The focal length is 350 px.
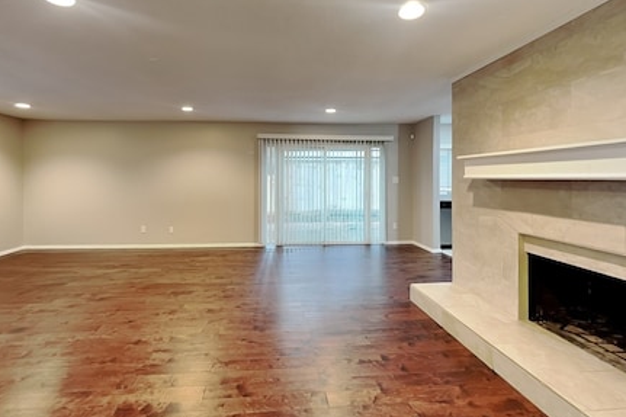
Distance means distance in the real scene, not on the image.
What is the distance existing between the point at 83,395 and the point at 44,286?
105 inches

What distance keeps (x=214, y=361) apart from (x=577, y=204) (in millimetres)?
2634

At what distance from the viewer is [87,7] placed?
1.90 meters

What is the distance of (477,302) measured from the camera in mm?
3265

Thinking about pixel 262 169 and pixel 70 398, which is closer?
pixel 70 398

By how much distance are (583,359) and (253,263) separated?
391 cm

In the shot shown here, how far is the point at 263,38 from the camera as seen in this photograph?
2.42 meters

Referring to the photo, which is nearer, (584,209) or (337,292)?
(584,209)

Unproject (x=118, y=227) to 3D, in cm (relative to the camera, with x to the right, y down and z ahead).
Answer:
(-362, 32, 619)

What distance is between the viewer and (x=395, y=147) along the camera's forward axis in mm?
6823

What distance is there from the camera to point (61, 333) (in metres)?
2.87

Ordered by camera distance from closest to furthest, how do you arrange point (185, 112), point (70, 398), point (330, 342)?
point (70, 398), point (330, 342), point (185, 112)

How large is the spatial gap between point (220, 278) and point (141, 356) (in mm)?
1990

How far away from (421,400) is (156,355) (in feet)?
6.02

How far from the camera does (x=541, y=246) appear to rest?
2700 mm

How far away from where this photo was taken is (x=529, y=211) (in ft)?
9.00

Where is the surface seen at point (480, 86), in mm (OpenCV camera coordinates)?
(1529, -1149, 3236)

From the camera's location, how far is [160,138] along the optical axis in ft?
20.2

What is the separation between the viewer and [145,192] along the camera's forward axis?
621 centimetres

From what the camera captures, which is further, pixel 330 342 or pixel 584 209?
pixel 330 342

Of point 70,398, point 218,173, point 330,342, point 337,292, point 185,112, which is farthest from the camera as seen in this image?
point 218,173

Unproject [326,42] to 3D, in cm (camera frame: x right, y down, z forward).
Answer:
(9, -127, 254)

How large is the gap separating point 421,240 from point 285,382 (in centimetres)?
493
